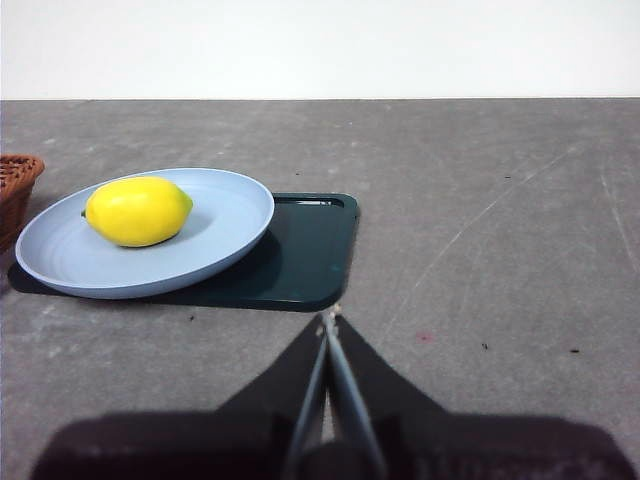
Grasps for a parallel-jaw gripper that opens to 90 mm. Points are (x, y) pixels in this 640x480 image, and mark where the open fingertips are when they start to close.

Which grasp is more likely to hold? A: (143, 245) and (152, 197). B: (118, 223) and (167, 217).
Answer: A

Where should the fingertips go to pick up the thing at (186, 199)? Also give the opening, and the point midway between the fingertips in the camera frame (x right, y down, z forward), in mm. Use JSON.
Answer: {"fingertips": [[83, 227], [200, 213]], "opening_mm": 89, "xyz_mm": [-150, -15, 368]}

